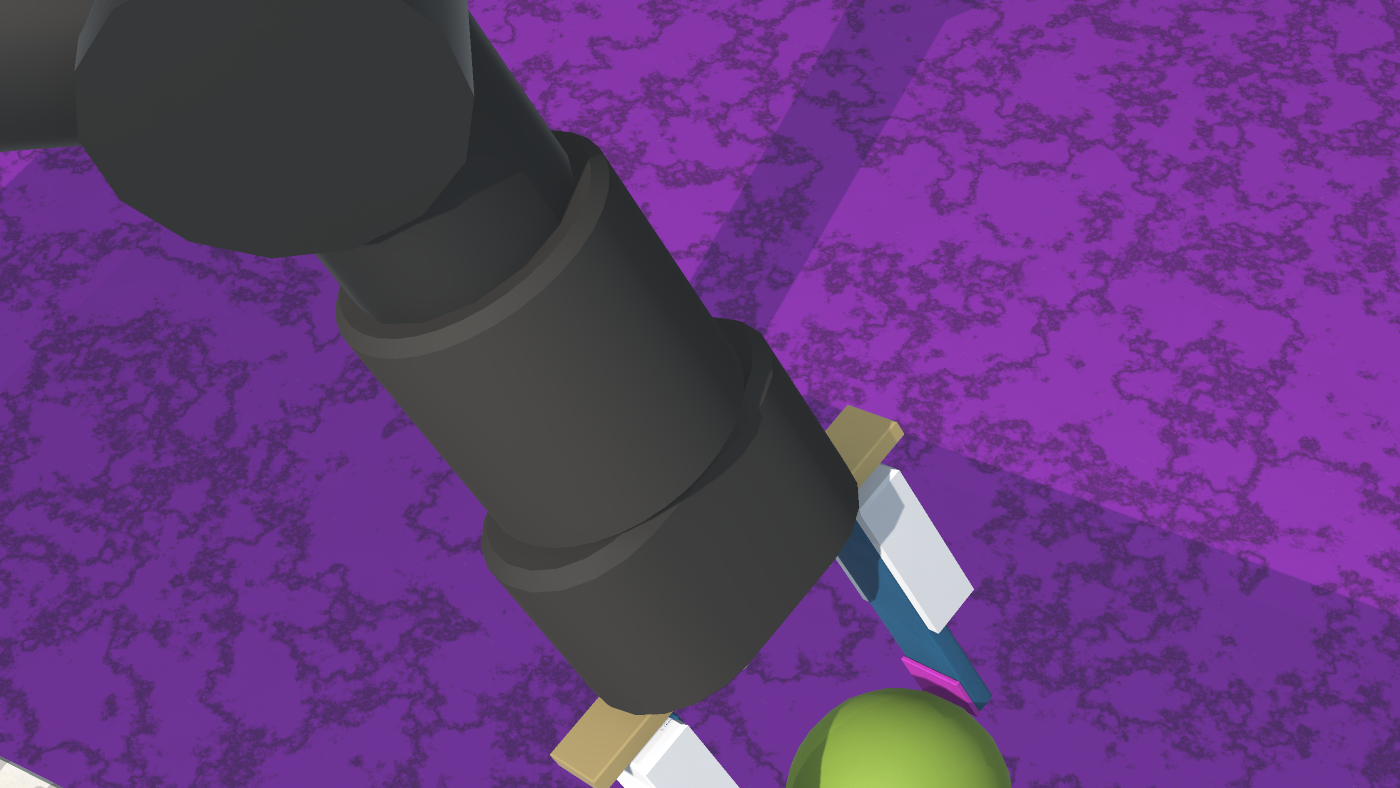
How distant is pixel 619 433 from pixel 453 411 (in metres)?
0.037

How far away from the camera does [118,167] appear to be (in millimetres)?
390

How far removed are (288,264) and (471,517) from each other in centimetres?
38.6

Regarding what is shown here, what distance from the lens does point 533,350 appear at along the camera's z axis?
1.421ft

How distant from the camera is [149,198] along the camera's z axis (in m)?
0.396

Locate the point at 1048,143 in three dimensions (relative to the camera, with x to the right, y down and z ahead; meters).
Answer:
(0.365, -0.263, 2.135)

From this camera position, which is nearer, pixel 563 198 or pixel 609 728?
pixel 563 198

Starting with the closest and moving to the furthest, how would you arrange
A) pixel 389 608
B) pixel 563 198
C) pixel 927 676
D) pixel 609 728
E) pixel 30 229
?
pixel 563 198
pixel 609 728
pixel 927 676
pixel 389 608
pixel 30 229

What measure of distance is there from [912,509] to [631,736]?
9.9 centimetres

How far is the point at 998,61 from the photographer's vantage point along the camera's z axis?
7.295 ft

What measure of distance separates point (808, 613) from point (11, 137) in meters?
1.405

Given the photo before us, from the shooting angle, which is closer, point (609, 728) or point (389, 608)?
point (609, 728)

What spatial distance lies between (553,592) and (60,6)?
0.176 metres

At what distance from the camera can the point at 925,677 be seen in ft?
1.959

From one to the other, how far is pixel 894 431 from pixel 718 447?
0.088m

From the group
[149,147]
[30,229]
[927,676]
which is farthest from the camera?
[30,229]

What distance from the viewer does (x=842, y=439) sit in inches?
21.58

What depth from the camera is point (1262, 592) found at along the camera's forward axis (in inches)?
69.16

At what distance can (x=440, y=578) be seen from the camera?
1.794 meters

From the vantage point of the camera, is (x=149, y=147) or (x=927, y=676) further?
(x=927, y=676)

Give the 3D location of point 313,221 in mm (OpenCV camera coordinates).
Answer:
(-77, -34, 406)

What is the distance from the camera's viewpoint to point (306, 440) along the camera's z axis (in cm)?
190.2

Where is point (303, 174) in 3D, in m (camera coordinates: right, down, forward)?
(-0.077, -0.043, 0.397)
